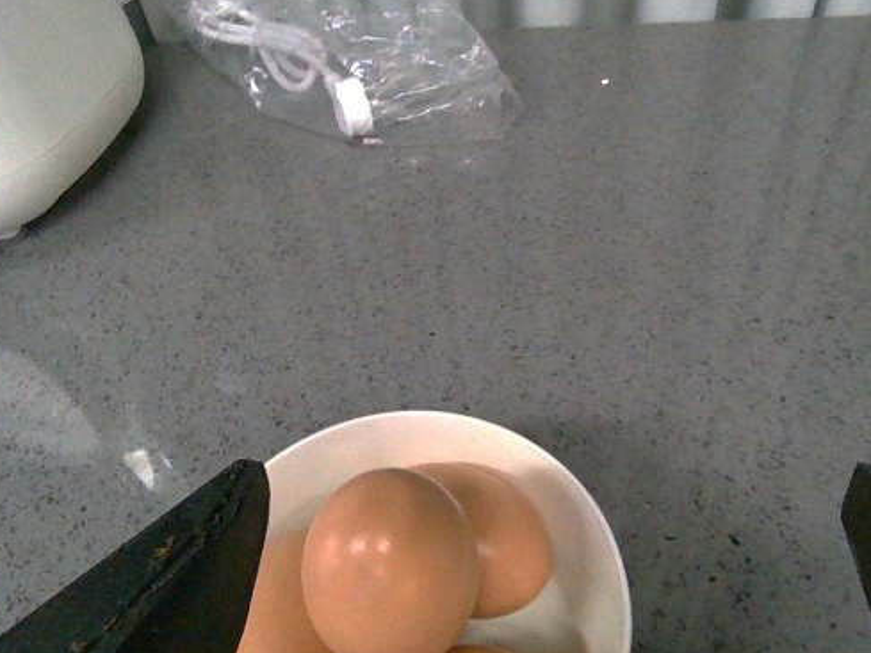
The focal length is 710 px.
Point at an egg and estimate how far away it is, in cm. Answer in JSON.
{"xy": [389, 552], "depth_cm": 15.4}
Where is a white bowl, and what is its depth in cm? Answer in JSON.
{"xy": [576, 632], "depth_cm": 19.8}
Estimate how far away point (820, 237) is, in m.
0.34
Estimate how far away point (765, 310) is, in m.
0.31
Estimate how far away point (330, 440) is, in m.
0.21
